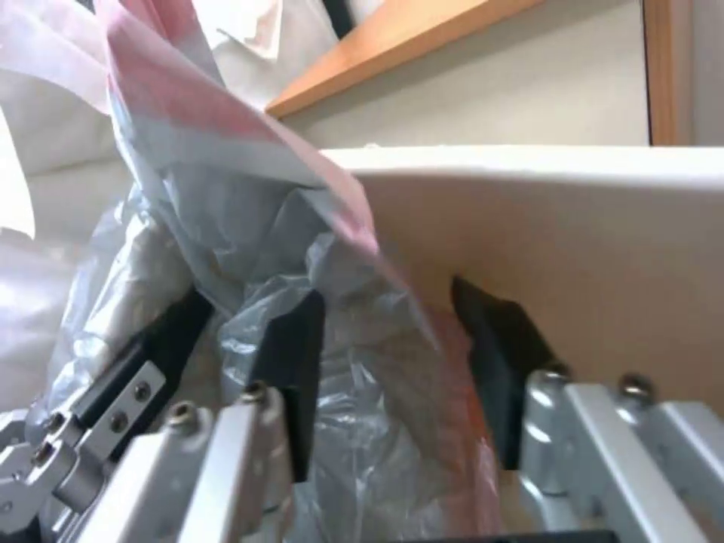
the point at (x=477, y=82) distance from viewpoint (cm):
30
the point at (x=231, y=285) distance from viewpoint (cm):
15
the point at (x=469, y=26) distance from viewpoint (cm):
26
the point at (x=95, y=163) distance from viewpoint (cm):
33
the point at (x=326, y=138) distance from viewpoint (cm):
43
